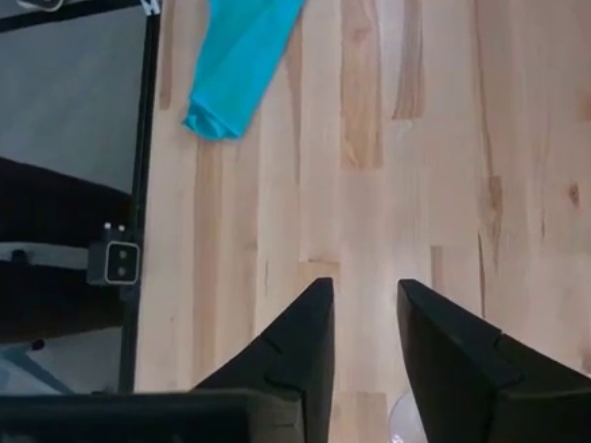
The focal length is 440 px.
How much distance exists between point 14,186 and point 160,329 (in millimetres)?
720

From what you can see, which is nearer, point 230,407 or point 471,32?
point 230,407

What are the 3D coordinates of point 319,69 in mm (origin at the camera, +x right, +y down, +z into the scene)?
(27, -165, 474)

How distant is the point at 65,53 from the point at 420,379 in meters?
2.099

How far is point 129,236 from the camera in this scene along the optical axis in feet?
1.629

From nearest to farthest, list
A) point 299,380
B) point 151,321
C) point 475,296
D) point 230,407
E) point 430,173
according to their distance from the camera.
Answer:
point 230,407
point 299,380
point 475,296
point 430,173
point 151,321

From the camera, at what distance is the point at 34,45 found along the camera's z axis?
1895 mm

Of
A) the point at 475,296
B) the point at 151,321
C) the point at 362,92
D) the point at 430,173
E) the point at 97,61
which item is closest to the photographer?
the point at 475,296

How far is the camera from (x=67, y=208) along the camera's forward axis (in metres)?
1.118

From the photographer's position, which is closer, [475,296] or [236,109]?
[475,296]

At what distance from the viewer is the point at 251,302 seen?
457mm

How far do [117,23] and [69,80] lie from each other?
293 mm

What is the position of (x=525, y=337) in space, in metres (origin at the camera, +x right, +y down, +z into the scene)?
(0.202, 0.101, 0.364)

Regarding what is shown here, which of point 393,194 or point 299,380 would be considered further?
point 393,194

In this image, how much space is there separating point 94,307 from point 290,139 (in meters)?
0.862

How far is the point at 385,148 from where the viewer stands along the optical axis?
435mm

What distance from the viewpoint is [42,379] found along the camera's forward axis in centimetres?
134.3

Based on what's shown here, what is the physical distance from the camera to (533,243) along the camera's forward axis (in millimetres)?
374

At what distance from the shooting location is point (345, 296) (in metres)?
0.425

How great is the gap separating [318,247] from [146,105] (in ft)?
0.923

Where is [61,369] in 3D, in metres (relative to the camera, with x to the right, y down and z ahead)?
(-0.718, 0.457, 1.409)

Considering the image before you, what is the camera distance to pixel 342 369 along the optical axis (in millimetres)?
415

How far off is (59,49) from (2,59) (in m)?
0.307
